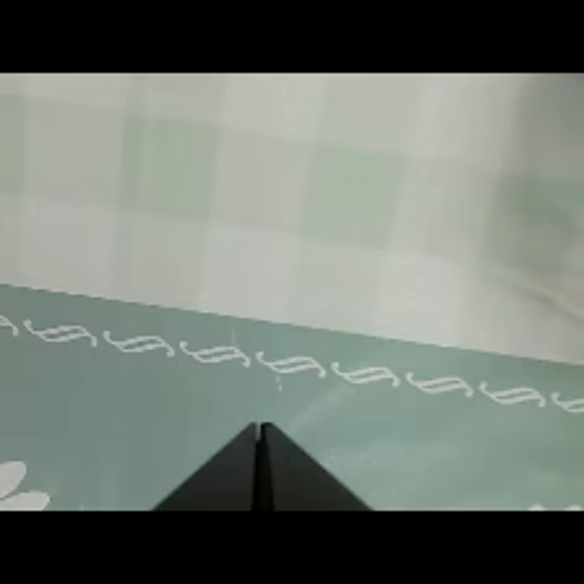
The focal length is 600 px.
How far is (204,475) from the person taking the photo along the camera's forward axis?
0.149 m

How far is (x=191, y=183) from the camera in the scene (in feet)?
0.894

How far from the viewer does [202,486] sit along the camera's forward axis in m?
0.142

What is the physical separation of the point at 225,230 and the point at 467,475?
0.588ft

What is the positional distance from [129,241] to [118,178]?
0.094 feet

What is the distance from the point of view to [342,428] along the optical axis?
12.08 inches

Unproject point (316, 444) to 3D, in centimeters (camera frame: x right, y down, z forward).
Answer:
(3.3, 6.2, 30.9)

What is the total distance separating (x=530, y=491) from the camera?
1.038 feet

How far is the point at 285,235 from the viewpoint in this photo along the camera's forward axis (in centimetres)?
28.2

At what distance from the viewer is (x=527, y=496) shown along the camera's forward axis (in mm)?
317

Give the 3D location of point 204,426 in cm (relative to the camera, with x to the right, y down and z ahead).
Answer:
(-2.5, 5.2, 30.5)

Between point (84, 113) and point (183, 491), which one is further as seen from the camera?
point (84, 113)

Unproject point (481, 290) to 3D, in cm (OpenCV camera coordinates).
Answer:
(11.0, -1.6, 29.0)

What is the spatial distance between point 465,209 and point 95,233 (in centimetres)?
17.4

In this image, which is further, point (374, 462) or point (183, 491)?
point (374, 462)

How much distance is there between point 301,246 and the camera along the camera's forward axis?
283mm

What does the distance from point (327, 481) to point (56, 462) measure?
202 mm

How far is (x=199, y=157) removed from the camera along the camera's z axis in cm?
27.0

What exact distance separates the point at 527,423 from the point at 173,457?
183mm

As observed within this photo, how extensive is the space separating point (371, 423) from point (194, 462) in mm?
94
